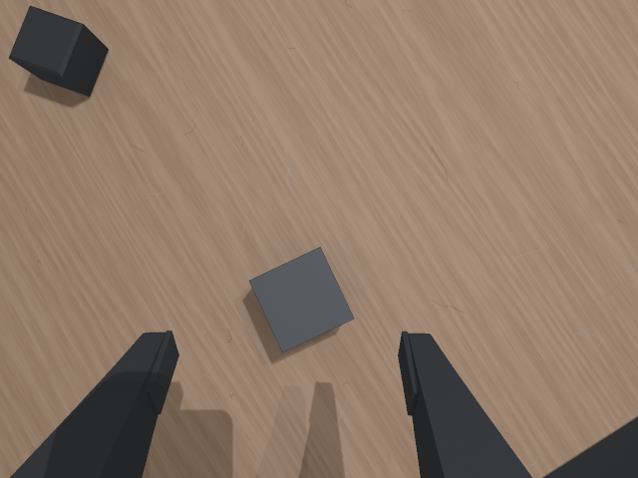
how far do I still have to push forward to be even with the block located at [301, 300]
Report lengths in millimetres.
66 mm.
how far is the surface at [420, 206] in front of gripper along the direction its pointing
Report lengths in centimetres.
12.8 cm.
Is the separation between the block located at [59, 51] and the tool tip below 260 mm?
Yes.
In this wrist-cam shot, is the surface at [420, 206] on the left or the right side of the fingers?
Right.
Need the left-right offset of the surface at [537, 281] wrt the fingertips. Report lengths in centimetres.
Right by 13.3 cm.
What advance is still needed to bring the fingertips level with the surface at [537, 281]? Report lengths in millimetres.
100 mm.
